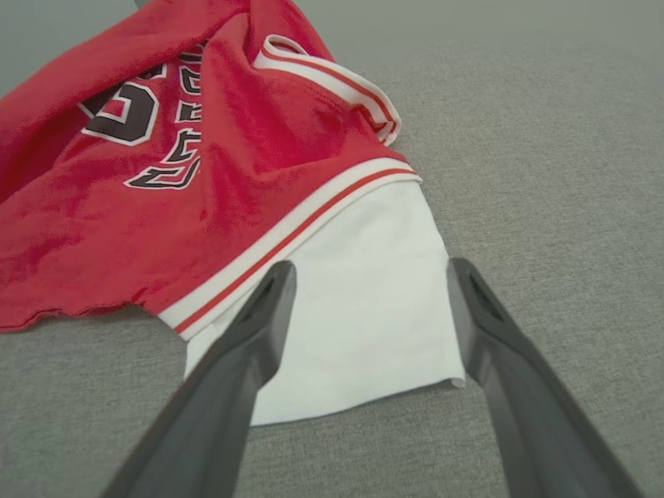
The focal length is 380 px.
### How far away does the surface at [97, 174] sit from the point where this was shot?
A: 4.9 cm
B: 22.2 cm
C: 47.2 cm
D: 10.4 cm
B

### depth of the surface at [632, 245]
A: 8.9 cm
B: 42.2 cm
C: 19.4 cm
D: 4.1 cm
C

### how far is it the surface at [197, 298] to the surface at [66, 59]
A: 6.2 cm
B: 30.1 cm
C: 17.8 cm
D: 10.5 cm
C

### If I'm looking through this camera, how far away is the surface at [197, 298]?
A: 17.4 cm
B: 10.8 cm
A

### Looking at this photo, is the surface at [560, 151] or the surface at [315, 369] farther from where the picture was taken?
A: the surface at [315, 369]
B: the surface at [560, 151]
B

